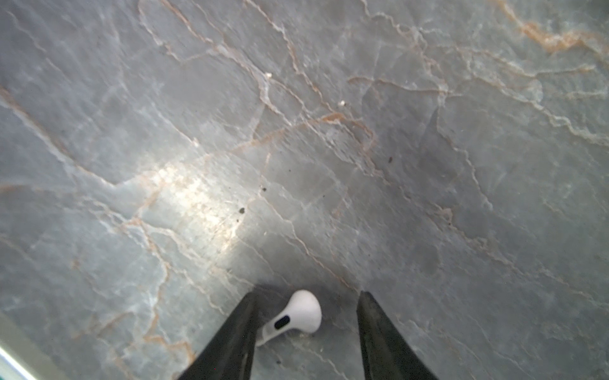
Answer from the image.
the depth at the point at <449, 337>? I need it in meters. 0.106
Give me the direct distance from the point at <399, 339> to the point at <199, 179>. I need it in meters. 0.093
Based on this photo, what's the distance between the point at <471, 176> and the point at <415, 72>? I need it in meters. 0.053
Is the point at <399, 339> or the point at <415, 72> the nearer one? point at <399, 339>
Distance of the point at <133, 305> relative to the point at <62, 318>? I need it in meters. 0.029
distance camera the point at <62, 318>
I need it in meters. 0.091
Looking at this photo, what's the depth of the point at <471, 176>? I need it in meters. 0.102
